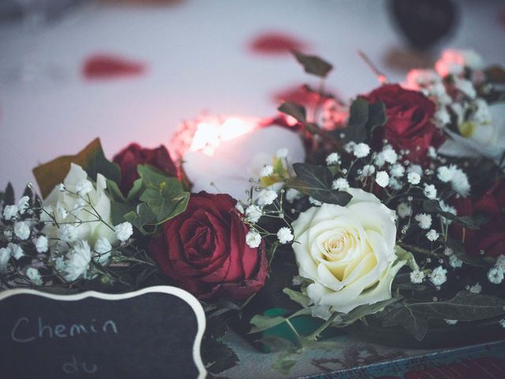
From where the picture was taken, the ivy leaf at pixel (80, 159) is about 15.8 in away.
The distance from the camera to the spot at (339, 281) comes out to 13.9 in.
The depth of the white rose at pixel (348, 252) is 13.8 in.
The dark red rose at pixel (211, 250) sits 13.7 in from the camera.
